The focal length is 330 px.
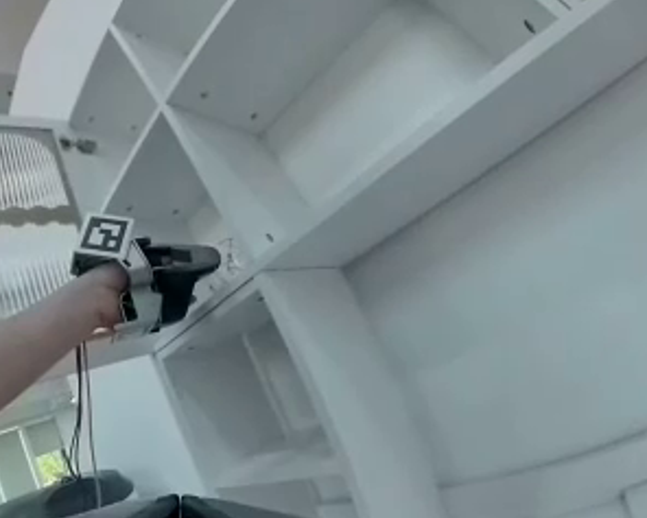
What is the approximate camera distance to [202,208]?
0.767 meters

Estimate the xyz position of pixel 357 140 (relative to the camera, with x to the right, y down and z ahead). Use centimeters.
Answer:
(6.3, -19.9, 60.0)

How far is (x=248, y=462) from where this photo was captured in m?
0.498

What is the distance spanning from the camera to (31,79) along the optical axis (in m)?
1.474

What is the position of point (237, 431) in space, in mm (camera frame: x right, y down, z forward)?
(-142, 316, 542)

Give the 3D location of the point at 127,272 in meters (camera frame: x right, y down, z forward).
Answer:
(-0.219, 0.007, 0.335)

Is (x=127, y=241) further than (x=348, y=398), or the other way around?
(x=348, y=398)

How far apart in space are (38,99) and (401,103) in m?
1.979

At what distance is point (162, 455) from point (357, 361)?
87.7 cm

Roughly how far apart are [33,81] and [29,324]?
2.175 m

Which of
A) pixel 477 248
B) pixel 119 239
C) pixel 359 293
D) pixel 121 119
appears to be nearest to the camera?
pixel 119 239

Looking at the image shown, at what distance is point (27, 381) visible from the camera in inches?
8.78

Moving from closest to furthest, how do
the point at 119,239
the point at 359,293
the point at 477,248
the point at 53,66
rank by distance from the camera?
1. the point at 119,239
2. the point at 477,248
3. the point at 359,293
4. the point at 53,66

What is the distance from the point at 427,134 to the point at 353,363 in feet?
0.953

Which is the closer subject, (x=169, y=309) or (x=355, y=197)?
(x=355, y=197)

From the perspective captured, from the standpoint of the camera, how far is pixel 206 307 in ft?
1.446

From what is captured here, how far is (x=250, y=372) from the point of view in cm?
65.1

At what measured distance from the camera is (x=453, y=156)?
0.388m

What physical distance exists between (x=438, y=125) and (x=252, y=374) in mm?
551

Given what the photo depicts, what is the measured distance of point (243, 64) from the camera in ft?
1.676

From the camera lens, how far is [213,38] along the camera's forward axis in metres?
0.440

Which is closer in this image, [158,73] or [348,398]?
[348,398]

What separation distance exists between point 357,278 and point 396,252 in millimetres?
79
